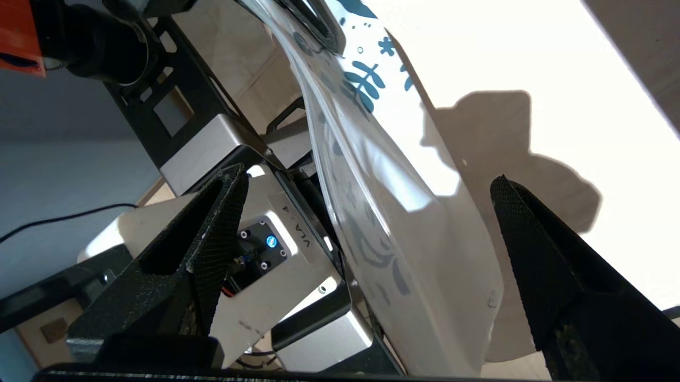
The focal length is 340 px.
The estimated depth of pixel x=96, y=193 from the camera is 119.3 centimetres.
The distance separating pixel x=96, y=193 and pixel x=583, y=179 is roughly 140.4 centimetres.
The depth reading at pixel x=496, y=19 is 25.0 centimetres.
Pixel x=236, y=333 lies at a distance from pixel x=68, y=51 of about 38.5 centimetres.
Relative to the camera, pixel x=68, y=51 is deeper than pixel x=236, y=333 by 12.7 centimetres.
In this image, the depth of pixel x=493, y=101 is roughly 26.0 centimetres.
